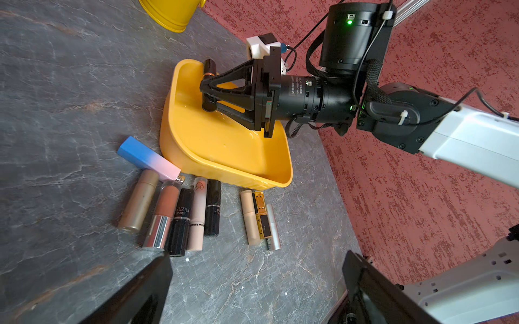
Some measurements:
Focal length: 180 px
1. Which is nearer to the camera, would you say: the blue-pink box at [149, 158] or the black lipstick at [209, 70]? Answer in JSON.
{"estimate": "blue-pink box"}
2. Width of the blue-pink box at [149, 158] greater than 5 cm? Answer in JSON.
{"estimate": false}
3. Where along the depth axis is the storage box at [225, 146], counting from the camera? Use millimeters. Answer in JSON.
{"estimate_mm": 347}
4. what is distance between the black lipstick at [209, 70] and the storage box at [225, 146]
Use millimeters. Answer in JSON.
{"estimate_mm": 128}
